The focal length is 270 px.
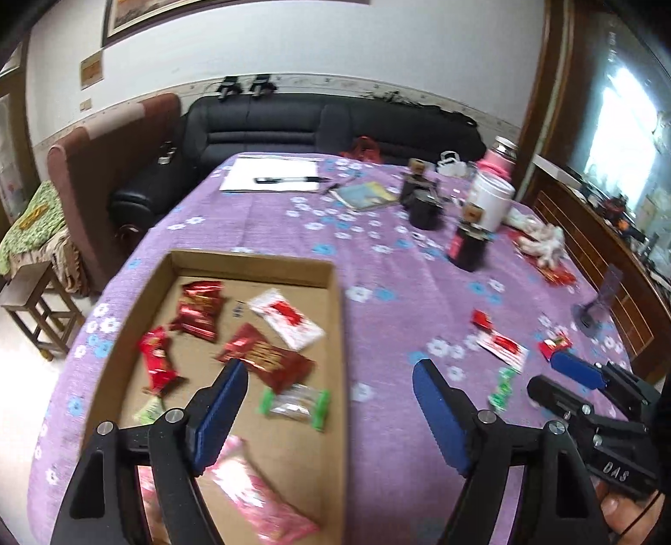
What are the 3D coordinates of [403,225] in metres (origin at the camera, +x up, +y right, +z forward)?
(0.082, 0.118, 0.445)

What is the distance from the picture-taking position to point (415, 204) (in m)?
0.426

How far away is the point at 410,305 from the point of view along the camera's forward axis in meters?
0.307

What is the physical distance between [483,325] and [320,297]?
0.200 meters

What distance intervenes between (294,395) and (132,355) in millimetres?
168

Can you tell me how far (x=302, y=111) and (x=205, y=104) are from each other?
1.921 ft

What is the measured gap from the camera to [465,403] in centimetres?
7.6

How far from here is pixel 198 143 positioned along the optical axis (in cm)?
123.6

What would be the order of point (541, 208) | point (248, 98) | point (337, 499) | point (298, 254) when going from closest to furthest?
point (337, 499)
point (298, 254)
point (541, 208)
point (248, 98)

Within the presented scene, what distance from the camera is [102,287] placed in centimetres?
101.9

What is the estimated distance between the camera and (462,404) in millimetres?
76

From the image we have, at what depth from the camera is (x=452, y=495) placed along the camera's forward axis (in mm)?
148

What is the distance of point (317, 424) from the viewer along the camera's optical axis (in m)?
0.181

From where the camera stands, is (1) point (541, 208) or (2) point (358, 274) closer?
(2) point (358, 274)

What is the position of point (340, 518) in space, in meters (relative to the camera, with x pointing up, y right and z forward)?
(-0.153, 0.004, 0.112)

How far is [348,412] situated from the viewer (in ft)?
0.673

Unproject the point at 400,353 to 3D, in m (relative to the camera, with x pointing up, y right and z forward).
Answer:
(-0.082, 0.067, 0.257)

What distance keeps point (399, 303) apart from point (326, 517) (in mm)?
239

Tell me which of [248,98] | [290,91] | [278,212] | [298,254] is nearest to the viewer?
[298,254]

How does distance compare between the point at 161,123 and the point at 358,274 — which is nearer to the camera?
the point at 358,274

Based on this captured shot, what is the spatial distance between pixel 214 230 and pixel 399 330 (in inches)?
11.51

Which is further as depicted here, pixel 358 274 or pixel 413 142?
pixel 413 142

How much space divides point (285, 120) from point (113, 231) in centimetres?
107.1
